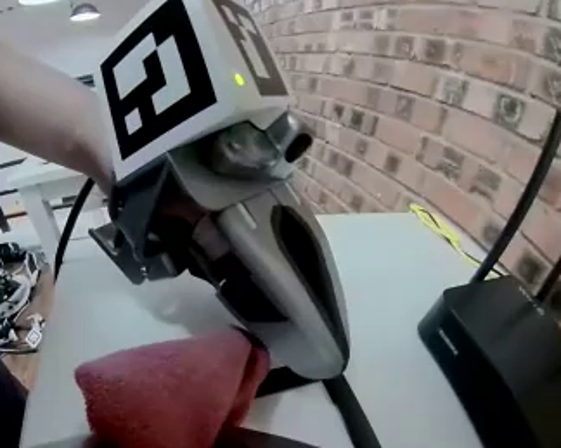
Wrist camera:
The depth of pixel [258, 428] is 12 centimeters.
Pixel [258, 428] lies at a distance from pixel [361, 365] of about 10 centimeters.
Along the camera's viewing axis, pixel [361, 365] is 19 centimeters out.
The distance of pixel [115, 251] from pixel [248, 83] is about 13 centimeters.
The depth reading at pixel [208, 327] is 18 centimeters.
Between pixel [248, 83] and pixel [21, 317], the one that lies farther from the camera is pixel [21, 317].
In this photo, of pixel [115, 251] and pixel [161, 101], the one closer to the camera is pixel [161, 101].
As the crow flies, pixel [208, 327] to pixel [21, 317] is 132 centimeters.
